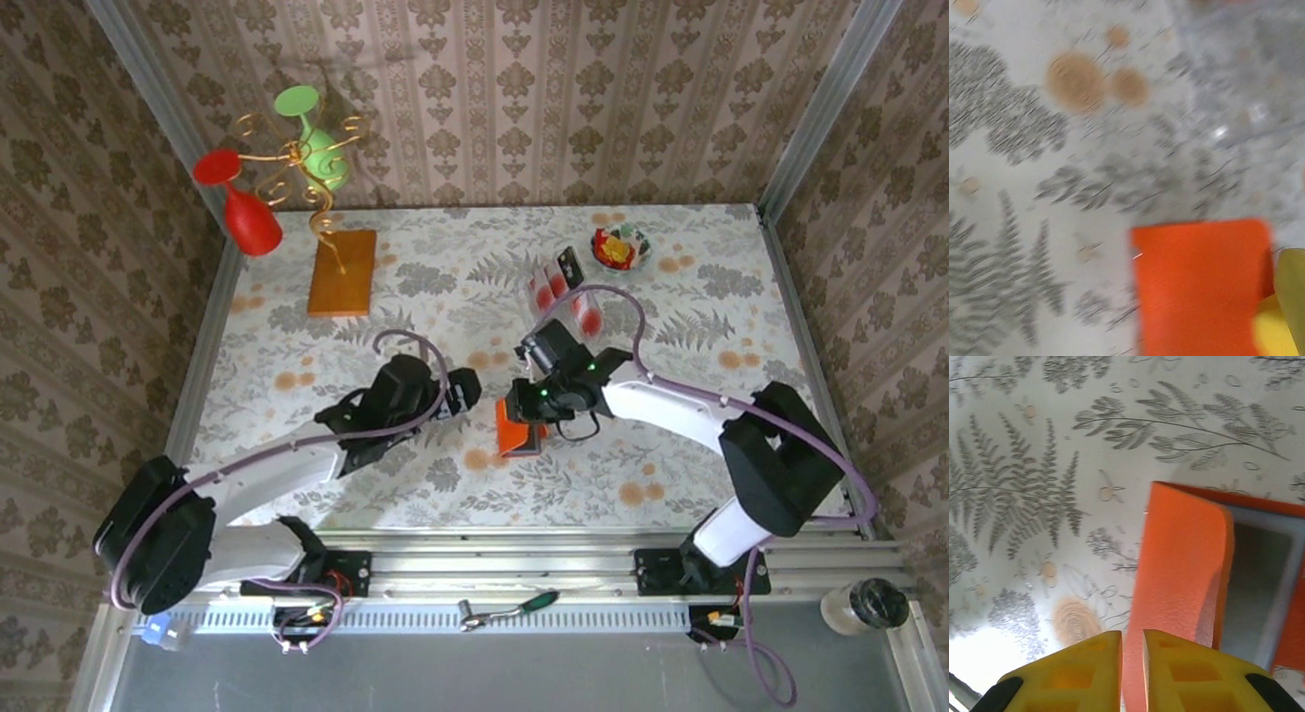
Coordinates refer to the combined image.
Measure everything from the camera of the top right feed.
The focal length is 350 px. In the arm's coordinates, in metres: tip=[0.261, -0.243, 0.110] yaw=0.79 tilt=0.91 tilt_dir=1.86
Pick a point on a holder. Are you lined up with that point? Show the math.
Holder: at (1203, 284)
Going straight down, the gripper lands at: (1000, 263)
Error right in the image ≈ 0.114 m
Error up in the image ≈ -0.015 m
Image right, in the arm's axes = (cos(yaw), sin(yaw)) = (cos(0.79), sin(0.79)) = (0.704, 0.710)
Image up, in the arm's axes = (-sin(yaw), cos(yaw)) = (-0.710, 0.704)
Move = error right × image right + error up × image up = 0.114 × (0.704, 0.710) + (-0.015) × (-0.710, 0.704) = (0.091, 0.070) m
Goal = tip + move = (0.261, -0.243) + (0.091, 0.070) = (0.352, -0.173) m
Length of the move = √(0.091² + 0.070²) = 0.115 m
Lined up (within 0.02 m)? 0.115 ≥ 0.02, so no
